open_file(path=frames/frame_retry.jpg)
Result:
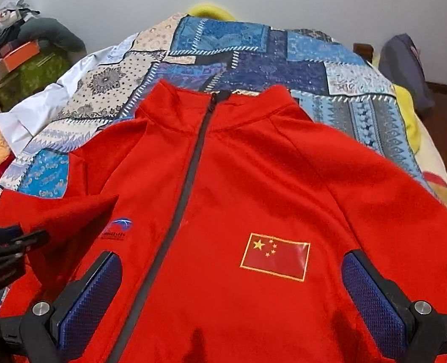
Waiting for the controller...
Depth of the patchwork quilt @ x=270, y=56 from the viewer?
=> 56.8 centimeters
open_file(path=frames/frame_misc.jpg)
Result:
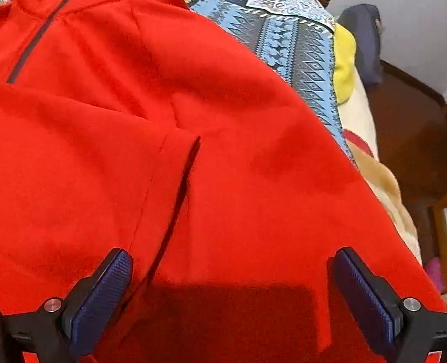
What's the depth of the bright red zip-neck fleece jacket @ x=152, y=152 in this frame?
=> 13.6 centimeters
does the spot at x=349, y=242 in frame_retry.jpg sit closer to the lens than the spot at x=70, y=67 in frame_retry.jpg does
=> Yes
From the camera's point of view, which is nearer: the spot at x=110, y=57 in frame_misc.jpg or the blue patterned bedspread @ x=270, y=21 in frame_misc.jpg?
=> The spot at x=110, y=57 in frame_misc.jpg
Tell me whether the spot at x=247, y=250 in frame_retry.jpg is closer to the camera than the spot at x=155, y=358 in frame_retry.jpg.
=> No
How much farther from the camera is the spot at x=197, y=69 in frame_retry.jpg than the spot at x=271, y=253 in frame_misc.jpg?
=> 47.5 centimeters
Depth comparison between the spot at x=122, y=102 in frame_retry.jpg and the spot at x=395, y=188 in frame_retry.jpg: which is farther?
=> The spot at x=122, y=102 in frame_retry.jpg
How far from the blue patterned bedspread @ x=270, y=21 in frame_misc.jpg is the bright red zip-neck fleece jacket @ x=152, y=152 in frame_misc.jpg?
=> 24.2 centimeters
